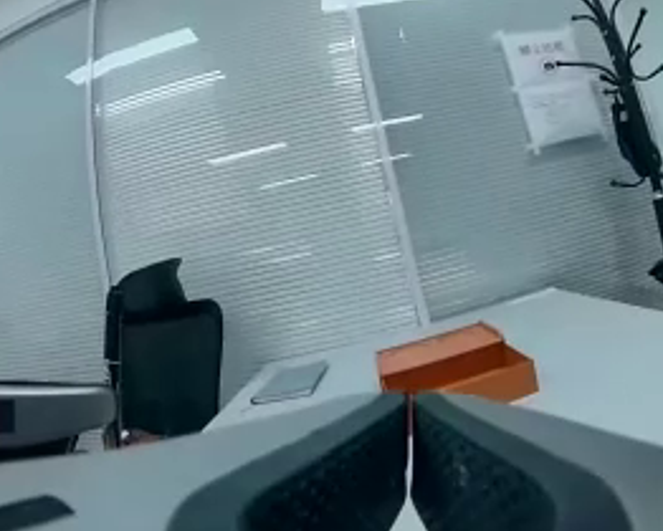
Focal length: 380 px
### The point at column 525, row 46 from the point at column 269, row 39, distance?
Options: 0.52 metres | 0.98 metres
0.98 metres

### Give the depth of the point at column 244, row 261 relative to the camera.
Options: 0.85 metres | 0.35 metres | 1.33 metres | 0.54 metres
1.33 metres

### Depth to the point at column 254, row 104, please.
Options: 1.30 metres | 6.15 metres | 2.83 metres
1.30 metres

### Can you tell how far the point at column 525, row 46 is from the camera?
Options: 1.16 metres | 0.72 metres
1.16 metres

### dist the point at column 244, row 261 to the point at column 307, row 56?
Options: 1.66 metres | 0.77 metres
0.77 metres

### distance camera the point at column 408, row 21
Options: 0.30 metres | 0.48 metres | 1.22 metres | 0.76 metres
1.22 metres

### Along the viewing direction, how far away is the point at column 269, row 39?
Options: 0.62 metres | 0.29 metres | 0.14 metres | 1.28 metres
1.28 metres

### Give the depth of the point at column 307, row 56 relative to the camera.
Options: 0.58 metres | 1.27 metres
1.27 metres

